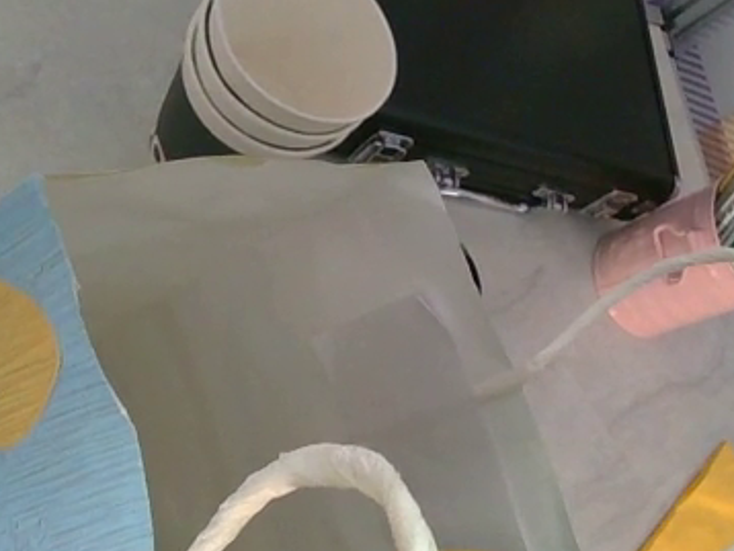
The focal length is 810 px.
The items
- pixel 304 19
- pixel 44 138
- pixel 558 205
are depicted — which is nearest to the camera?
pixel 304 19

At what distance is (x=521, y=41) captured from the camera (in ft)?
1.813

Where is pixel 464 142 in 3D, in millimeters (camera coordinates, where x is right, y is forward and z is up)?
(62, 504, 83)

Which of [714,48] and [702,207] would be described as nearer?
[702,207]

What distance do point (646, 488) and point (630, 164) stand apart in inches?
9.38

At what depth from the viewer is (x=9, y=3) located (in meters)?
0.452

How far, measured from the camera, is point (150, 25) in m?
0.490

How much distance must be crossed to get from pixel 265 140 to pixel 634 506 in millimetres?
382

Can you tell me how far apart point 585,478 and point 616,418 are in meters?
0.057

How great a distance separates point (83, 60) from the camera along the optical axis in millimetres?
462

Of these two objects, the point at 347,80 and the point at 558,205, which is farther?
the point at 558,205

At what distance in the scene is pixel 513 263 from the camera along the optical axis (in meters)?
0.577

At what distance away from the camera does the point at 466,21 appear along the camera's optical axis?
20.93 inches

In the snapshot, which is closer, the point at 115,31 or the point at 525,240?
the point at 115,31

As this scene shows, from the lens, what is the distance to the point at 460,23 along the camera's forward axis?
0.529 metres

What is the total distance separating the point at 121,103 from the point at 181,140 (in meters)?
0.079

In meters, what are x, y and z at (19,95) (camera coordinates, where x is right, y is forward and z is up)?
(-0.180, 0.438, 0.094)

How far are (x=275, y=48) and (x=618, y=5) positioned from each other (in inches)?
15.04

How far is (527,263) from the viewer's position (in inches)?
23.02

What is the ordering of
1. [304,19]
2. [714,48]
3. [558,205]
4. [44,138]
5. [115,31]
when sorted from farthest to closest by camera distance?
[714,48]
[558,205]
[115,31]
[44,138]
[304,19]

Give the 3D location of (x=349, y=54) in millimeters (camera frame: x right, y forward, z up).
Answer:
(-7, 370, 100)

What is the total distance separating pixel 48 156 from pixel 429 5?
0.249 meters

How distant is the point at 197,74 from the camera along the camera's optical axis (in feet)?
1.202
